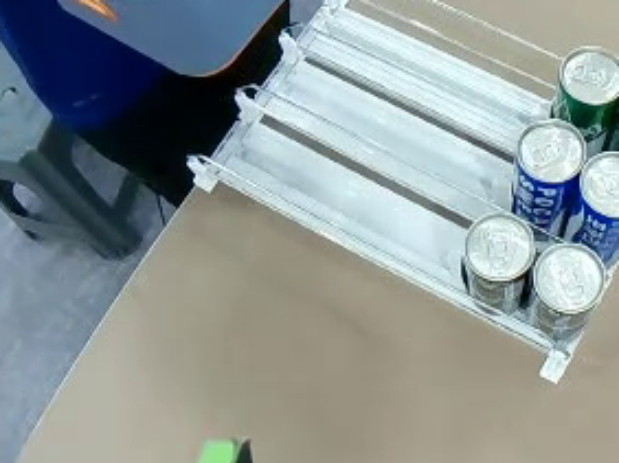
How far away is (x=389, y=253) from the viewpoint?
688 mm

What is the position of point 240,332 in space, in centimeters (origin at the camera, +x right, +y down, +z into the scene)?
(-6.3, 8.9, 69.7)

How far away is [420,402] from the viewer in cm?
64.5

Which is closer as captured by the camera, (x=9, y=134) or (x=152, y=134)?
(x=152, y=134)

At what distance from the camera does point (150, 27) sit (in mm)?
485

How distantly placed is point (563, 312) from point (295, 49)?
0.392m

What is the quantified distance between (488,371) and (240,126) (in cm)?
32.7

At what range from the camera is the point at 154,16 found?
473 millimetres

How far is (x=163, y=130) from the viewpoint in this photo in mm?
954

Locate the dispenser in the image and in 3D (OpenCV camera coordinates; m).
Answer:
(367, 121), at (0.053, -0.102, 0.734)

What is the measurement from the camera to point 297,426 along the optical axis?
2.163ft

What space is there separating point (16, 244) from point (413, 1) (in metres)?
1.347

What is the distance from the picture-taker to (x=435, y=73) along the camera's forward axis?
0.737m

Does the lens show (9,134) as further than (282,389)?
Yes

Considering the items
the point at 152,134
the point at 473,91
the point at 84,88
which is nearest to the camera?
the point at 473,91

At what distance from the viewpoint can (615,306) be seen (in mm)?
637

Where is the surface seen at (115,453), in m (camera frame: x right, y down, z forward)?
(-0.180, 0.197, 0.683)

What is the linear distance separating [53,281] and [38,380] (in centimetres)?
22.7
